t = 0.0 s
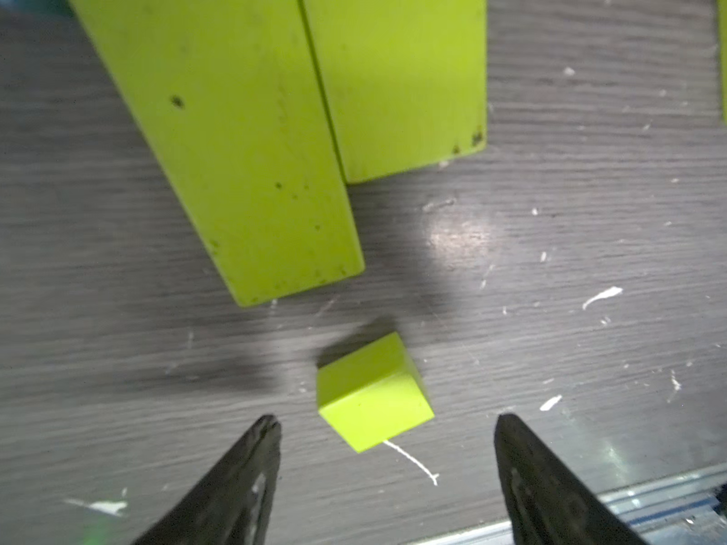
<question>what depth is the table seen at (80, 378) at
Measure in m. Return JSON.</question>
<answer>{"value_m": 0.091}</answer>
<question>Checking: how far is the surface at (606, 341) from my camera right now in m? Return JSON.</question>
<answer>{"value_m": 0.123}</answer>
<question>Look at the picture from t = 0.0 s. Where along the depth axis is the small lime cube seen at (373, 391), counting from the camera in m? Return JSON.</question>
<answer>{"value_m": 0.091}</answer>
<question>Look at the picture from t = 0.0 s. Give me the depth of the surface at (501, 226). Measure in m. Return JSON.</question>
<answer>{"value_m": 0.087}</answer>
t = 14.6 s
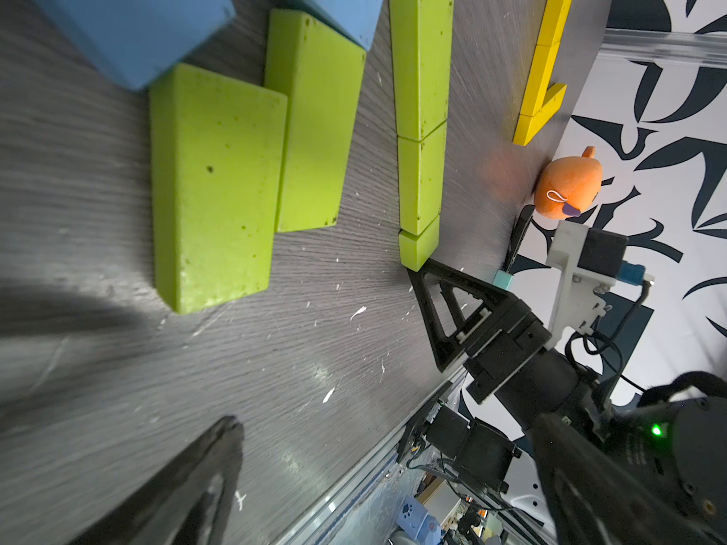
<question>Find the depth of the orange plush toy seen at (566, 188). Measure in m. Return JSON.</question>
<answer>{"value_m": 0.513}</answer>
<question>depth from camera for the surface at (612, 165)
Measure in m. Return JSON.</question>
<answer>{"value_m": 0.623}</answer>
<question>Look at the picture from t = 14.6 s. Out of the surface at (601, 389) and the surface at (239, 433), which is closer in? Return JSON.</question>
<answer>{"value": "surface at (239, 433)"}</answer>
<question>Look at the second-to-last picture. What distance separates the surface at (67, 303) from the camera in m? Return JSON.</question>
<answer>{"value_m": 0.080}</answer>
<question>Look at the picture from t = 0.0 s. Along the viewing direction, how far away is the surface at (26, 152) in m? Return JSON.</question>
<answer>{"value_m": 0.063}</answer>
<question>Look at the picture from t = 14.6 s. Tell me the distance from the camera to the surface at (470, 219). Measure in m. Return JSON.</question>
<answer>{"value_m": 0.322}</answer>
